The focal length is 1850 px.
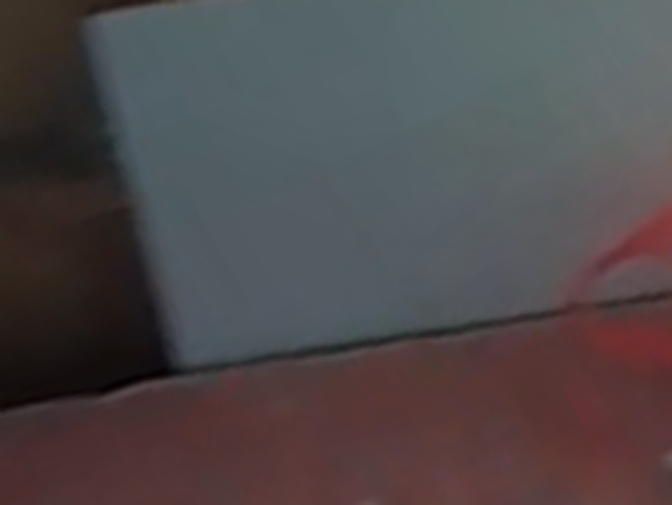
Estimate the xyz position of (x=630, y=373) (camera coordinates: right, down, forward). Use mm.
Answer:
(241, 99, 1503)

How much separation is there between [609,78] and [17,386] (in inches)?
21.35

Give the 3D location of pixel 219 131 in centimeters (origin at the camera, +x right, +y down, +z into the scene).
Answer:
(-8.9, -9.2, 142.2)

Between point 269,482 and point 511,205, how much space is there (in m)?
0.294

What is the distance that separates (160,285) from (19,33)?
27.6cm

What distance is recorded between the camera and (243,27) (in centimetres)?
134.5

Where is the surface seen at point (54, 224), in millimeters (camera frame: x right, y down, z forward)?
(-221, -22, 1466)

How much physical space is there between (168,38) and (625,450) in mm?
481

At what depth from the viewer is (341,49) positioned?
53.94 inches

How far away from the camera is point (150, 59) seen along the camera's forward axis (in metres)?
1.366

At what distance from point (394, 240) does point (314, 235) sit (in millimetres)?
65

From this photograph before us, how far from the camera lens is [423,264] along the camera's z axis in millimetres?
1517

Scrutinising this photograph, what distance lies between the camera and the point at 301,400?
1522 millimetres

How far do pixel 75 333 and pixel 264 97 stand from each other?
270 millimetres

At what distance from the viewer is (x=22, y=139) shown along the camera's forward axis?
1.417 meters

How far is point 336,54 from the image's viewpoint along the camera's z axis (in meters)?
1.374

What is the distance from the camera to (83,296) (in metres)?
1.505

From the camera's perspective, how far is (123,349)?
5.041ft
